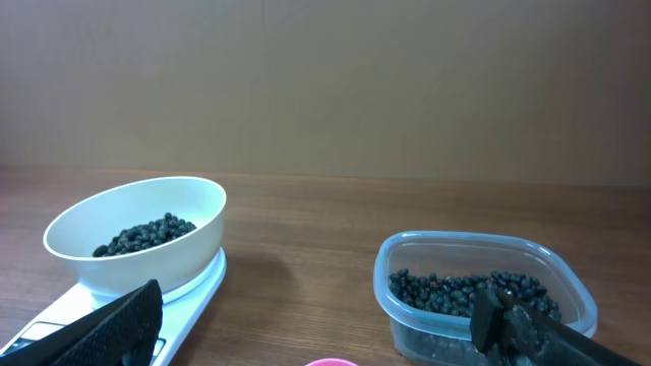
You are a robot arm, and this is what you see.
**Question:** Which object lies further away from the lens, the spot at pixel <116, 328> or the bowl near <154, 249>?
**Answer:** The bowl near <154, 249> is deeper.

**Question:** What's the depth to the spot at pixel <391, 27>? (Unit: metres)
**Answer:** 0.525 m or so.

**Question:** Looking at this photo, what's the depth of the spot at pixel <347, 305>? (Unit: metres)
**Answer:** 0.345 m, roughly.

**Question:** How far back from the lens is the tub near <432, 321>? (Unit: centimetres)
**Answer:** Its depth is about 23.3 cm.

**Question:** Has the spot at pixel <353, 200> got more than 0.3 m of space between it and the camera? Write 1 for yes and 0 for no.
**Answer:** 1

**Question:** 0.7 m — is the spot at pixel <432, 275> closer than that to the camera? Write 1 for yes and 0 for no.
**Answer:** 1

